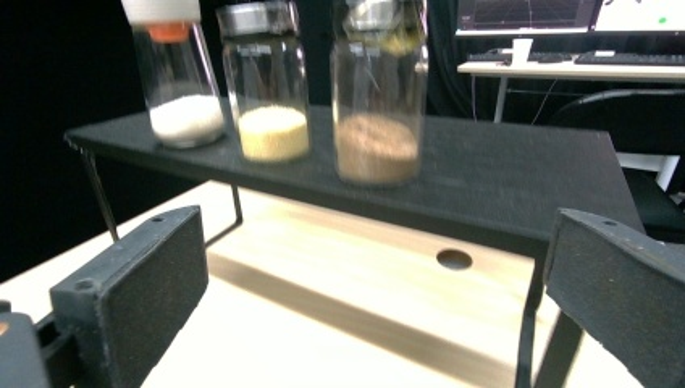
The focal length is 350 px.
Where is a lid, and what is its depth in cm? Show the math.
Pixel: (252, 18)
Endpoints: (219, 21), (296, 16)
Size in pixels = √((296 - 219)² + (21 - 16)²) = 77 px
Physical size ≈ 5.1 cm
Depth = focal length · physical size / size in pixels = 350 · 5.1 / 77 = 23.2 cm
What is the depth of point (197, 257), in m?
0.086
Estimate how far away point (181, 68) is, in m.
0.286
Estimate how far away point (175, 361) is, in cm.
36.6
